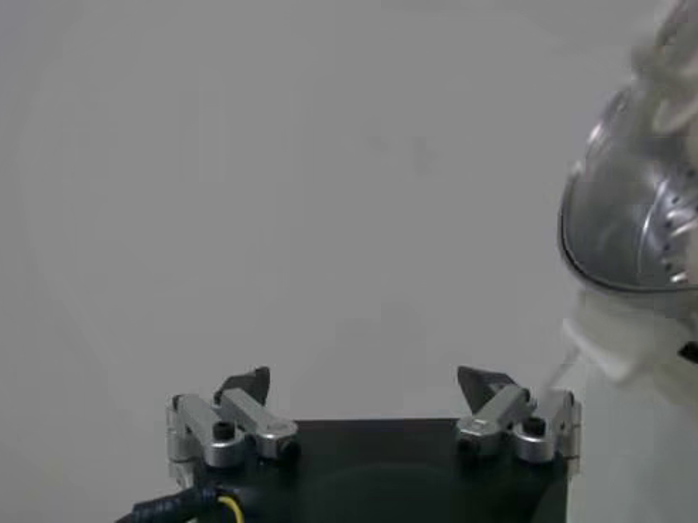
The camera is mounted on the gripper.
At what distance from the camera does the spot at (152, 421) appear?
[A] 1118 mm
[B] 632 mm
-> B
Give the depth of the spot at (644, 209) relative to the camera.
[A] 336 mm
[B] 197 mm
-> A
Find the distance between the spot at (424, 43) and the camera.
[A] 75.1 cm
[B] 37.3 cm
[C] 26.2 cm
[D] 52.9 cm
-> D
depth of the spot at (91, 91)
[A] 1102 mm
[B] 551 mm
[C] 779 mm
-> B
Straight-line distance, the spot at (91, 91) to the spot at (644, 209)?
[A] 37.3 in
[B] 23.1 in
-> B
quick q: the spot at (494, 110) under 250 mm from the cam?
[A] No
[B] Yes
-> A
